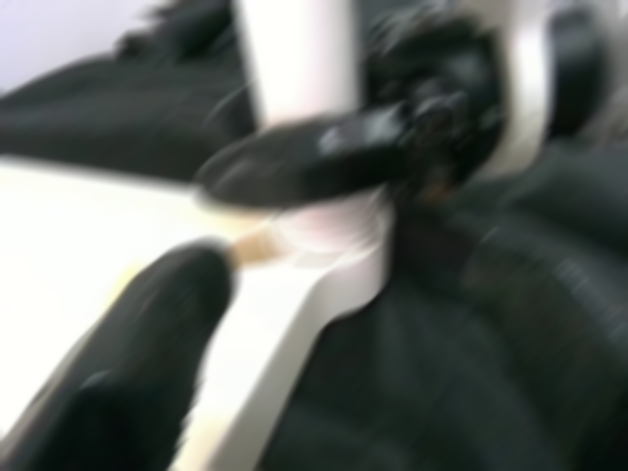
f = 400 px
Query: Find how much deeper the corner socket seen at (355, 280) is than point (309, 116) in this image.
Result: 42 millimetres
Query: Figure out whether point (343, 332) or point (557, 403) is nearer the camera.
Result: Point (557, 403)
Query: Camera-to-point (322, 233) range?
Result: 163 millimetres
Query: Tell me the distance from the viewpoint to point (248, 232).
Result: 190 millimetres
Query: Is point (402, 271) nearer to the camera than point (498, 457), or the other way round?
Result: Point (498, 457)
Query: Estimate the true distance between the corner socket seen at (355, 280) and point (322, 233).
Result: 28 millimetres
